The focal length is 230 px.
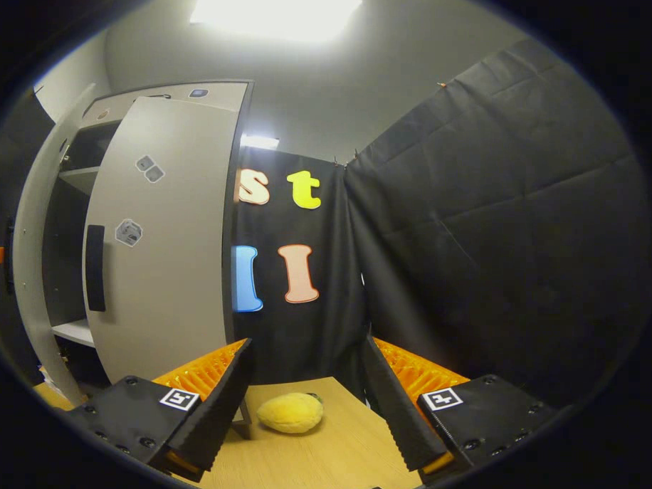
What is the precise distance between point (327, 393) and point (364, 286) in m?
0.591

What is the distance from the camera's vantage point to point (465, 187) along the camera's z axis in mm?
590

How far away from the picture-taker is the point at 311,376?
0.931 m

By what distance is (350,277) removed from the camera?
1098mm

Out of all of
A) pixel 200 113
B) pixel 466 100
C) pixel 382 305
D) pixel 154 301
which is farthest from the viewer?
pixel 382 305

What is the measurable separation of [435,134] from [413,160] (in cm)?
15.7

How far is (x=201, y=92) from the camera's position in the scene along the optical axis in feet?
1.269

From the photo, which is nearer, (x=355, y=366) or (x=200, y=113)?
(x=200, y=113)

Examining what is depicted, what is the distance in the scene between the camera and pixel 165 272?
0.304 metres

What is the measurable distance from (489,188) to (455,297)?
38.9 centimetres

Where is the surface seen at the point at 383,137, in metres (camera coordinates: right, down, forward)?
(0.289, -0.591, 0.981)

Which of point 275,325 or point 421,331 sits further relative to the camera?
point 275,325

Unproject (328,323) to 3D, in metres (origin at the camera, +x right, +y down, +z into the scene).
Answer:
(0.016, 0.425, 1.024)

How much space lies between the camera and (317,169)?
4.307 ft

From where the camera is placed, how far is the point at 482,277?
1.777 ft

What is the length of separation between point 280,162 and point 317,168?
234 mm

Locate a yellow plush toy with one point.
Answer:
(289, 412)

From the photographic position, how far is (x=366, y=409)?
57.4cm
